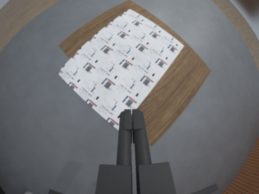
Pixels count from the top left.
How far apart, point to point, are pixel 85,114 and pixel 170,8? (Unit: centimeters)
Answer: They're about 44.9cm apart.
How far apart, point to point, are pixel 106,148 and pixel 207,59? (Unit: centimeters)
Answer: They're about 38.9cm apart.
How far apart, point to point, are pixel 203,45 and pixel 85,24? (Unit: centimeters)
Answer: They're about 38.5cm apart.
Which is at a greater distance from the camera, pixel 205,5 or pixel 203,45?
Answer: Probably pixel 205,5.
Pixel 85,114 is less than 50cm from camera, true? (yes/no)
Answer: Yes.
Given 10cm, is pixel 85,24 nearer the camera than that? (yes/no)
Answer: No.
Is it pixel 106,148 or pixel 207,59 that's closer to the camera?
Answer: The nearer one is pixel 106,148.
